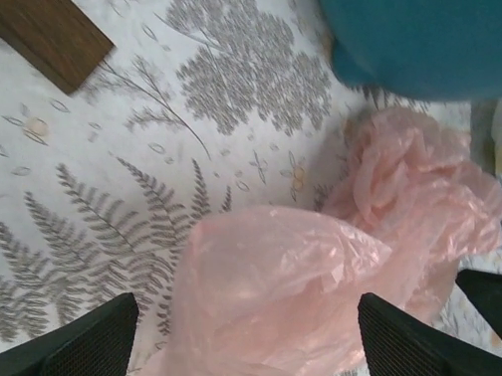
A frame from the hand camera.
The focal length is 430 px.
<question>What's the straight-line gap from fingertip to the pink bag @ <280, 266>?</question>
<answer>3.8 cm</answer>
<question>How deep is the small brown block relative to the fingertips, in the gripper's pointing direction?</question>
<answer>10.2 cm</answer>
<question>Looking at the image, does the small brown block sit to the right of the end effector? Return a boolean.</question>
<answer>false</answer>
